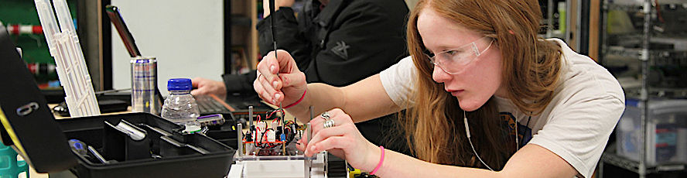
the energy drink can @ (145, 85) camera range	2.26 m
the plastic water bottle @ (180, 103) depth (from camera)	2.26 m
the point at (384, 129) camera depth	2.91 m
